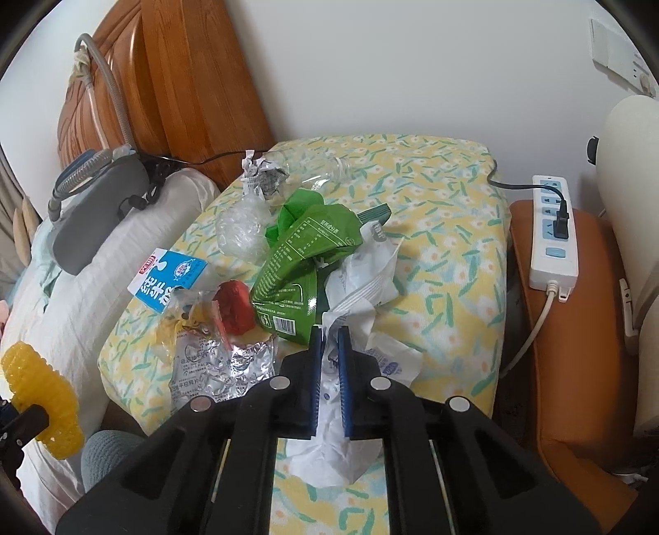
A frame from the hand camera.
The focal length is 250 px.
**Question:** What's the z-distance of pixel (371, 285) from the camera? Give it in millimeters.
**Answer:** Roughly 162mm

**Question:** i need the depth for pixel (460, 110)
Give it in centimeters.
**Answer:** Roughly 31.8cm

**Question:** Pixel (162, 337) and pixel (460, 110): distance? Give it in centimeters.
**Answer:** Roughly 50.2cm

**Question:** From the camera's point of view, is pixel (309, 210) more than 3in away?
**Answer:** Yes

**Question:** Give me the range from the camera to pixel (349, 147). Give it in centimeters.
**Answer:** Roughly 37.8cm

